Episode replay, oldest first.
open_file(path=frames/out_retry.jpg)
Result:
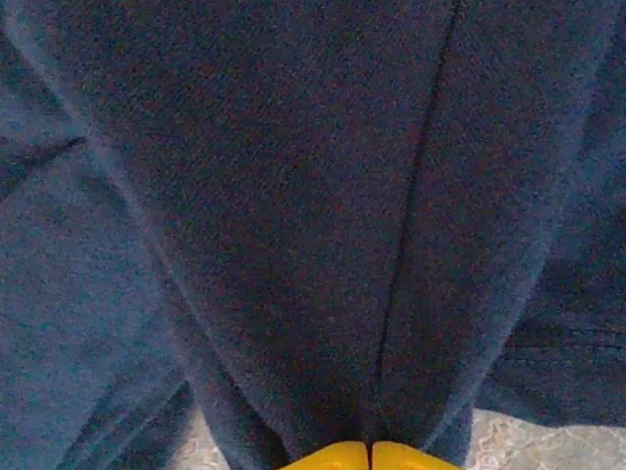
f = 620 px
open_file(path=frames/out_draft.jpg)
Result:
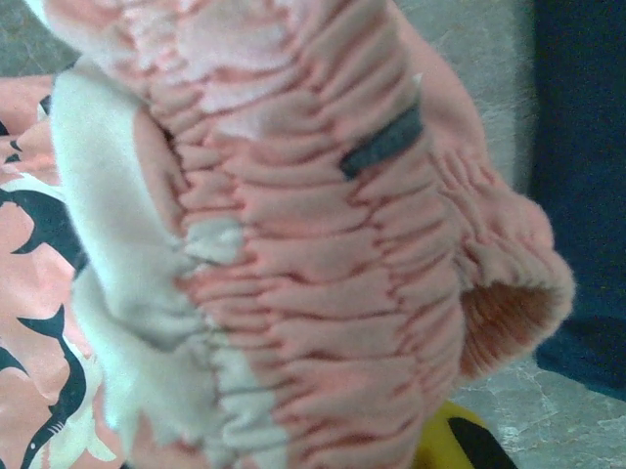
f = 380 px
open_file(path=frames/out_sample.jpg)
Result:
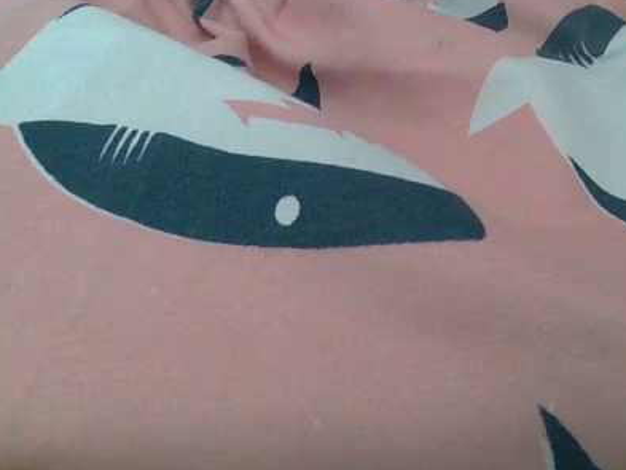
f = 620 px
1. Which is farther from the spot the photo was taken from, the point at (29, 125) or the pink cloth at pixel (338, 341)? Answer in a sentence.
The point at (29, 125) is further away.
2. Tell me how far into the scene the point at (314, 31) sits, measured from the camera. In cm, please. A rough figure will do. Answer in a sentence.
It's 17cm away.
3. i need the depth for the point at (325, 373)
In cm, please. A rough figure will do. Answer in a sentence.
It's about 7cm away.
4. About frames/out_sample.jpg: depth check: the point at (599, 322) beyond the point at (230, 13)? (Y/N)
N.
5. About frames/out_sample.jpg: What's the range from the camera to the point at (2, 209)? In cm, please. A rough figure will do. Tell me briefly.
9cm, roughly.
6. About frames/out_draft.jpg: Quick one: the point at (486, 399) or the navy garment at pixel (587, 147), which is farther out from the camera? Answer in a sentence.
I'd go with the point at (486, 399).
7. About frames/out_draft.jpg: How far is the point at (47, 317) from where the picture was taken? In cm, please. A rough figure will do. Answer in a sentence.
The depth is 27cm.
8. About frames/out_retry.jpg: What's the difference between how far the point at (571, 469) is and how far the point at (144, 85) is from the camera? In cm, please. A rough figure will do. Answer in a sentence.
The gap is 2cm.
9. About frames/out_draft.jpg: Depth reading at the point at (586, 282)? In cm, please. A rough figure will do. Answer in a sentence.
I'd estimate 18cm.
